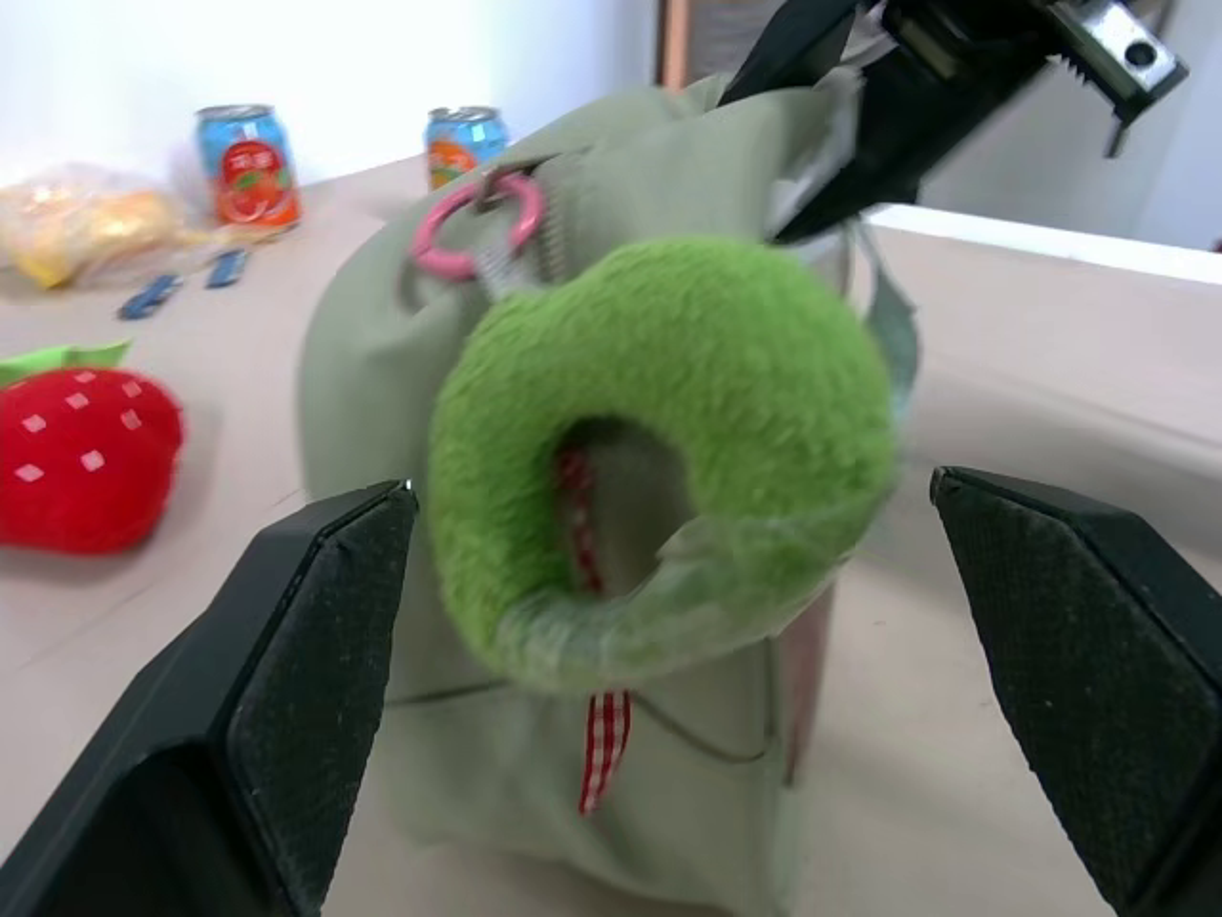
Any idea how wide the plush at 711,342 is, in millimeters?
approximately 67 millimeters

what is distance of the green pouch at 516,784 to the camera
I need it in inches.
approximately 5.8 inches

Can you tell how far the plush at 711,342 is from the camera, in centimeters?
approximately 8.9 centimeters

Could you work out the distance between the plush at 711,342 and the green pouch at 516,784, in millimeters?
approximately 101 millimeters

